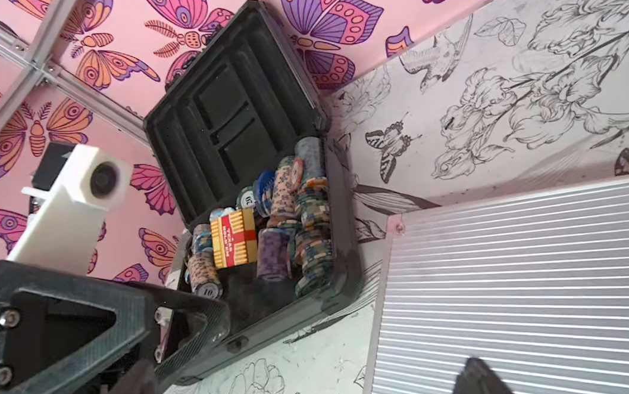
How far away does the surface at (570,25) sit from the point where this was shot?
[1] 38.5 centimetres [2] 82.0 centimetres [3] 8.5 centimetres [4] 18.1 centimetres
1

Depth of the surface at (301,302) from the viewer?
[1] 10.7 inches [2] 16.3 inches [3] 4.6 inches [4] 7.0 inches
2

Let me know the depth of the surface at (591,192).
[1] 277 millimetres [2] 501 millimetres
1

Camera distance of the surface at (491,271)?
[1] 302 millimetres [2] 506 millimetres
1

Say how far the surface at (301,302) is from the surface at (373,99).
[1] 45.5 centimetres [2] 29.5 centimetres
2

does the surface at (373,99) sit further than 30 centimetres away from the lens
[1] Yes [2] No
1

